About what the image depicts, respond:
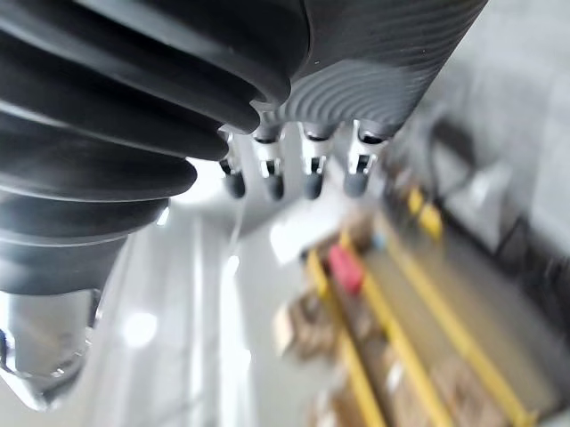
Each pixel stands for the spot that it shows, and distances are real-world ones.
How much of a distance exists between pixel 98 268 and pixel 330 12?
138mm

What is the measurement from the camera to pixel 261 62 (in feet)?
0.211

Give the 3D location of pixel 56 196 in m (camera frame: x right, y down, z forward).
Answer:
(-0.059, -0.008, 0.071)

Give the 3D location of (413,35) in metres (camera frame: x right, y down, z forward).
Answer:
(0.038, -0.054, 0.076)

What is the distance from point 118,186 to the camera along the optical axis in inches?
3.10

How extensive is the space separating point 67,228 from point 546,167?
1.450 meters

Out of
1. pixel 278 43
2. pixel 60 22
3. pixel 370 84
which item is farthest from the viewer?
pixel 370 84

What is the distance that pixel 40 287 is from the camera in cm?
13.0

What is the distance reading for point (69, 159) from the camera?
0.067 metres

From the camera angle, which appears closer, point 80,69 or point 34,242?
point 80,69

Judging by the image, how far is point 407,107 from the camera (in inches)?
5.75

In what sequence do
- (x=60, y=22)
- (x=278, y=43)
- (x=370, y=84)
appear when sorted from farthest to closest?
(x=370, y=84) → (x=278, y=43) → (x=60, y=22)

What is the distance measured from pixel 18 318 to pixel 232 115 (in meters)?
0.200

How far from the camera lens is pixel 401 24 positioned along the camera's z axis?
0.235 ft

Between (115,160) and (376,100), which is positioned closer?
(115,160)

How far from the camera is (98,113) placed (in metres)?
0.060

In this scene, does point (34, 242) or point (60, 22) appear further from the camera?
point (34, 242)

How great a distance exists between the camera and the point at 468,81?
1.122m

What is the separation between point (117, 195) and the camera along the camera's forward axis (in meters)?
0.080

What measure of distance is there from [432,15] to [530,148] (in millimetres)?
1358

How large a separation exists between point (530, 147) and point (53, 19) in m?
1.438

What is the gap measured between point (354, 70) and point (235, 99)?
72mm

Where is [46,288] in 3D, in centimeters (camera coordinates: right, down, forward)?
(-11.0, 3.0, 12.7)
